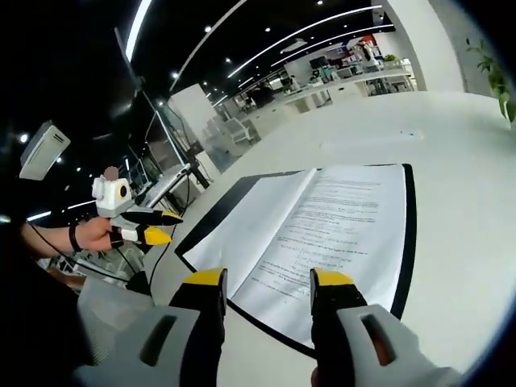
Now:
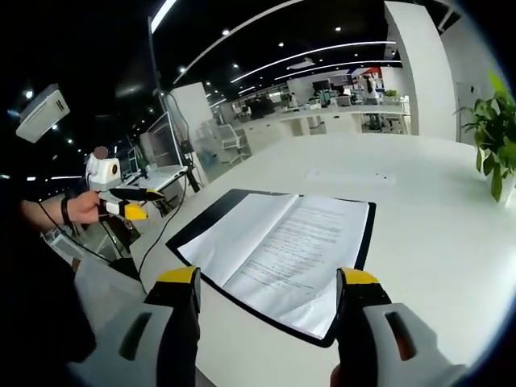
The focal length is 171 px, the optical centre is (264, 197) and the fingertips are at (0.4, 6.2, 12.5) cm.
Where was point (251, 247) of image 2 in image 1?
[264, 242]
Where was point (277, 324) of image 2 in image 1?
[304, 348]
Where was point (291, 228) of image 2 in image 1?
[312, 211]
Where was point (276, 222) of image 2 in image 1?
[293, 206]
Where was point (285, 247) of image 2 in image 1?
[307, 237]
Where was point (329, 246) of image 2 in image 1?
[366, 227]
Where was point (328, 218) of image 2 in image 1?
[358, 190]
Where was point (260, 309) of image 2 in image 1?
[280, 328]
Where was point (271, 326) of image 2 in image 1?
[296, 350]
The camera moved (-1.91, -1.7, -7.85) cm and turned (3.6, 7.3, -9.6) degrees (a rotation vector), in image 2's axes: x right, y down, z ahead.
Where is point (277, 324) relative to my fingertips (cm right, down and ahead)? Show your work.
In image 1: (304, 348)
Lens distortion: too large to triangulate
Estimated depth: about 18.6 cm
Right of the camera: about 1.8 cm
Down from the camera: about 17.6 cm
From the fingertips = (right, down, depth) - fingertips = (1.8, 17.6, 18.6) - (0.4, 6.2, 12.5) = (1.4, 11.4, 6.1) cm
Between the fingers? no
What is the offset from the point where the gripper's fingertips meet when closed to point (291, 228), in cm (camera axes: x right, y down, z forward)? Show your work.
In image 1: (312, 211)
Lens distortion: small
Corrected for the turn = (312, 211) rotated by (-3.6, -7.3, 9.6) degrees = (286, 227)
Parallax in x = 286 - 291 = -5 px, too small to triangulate
Estimated depth: about 34.0 cm
Right of the camera: about 5.5 cm
Down from the camera: about 6.4 cm
From the fingertips = (right, down, depth) - fingertips = (5.5, 6.4, 34.0) - (0.4, 6.2, 12.5) = (5.1, 0.2, 21.5) cm
Between the fingers? no
